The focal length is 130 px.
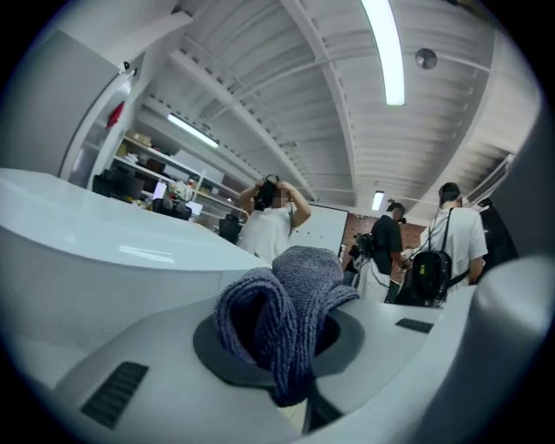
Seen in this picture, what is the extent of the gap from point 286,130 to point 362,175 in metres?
2.098

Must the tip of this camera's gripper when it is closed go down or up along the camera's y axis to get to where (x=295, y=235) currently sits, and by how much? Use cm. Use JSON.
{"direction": "down", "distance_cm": 20.8}

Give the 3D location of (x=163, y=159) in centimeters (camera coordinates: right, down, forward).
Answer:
(-241.9, -132.8, 215.8)

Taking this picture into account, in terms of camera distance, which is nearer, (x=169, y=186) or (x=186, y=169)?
(x=169, y=186)

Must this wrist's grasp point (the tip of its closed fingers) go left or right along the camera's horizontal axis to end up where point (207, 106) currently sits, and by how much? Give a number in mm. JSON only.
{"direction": "left", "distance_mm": 1317}

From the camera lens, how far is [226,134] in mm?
2758

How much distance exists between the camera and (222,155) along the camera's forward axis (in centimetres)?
348.2

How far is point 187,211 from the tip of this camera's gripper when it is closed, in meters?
1.853

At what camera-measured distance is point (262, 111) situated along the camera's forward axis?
6.141 feet

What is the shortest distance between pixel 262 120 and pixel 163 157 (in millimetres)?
2140

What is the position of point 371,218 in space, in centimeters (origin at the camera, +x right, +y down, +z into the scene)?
(329.9, -5.2, 391.8)

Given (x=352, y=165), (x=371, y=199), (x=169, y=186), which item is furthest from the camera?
(x=371, y=199)

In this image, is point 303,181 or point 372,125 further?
point 303,181

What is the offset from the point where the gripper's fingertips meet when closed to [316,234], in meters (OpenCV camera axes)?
(0.676, 0.181, 1.993)

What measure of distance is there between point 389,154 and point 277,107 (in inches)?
85.39

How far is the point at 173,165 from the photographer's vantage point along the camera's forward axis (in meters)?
2.435

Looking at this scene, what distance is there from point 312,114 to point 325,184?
8.179ft

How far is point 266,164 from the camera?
12.335 ft

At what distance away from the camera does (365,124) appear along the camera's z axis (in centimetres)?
148.8

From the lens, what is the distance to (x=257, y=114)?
6.490 feet

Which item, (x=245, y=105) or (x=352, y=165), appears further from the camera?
(x=352, y=165)

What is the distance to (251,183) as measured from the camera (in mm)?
4670

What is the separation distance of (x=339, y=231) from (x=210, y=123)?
3.517m

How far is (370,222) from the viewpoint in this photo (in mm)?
3901

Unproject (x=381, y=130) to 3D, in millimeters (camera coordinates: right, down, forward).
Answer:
(1631, -1383, 1438)

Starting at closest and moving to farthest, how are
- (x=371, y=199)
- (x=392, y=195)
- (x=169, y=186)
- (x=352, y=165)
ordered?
(x=169, y=186) < (x=352, y=165) < (x=392, y=195) < (x=371, y=199)

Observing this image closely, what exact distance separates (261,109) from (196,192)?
7.710ft
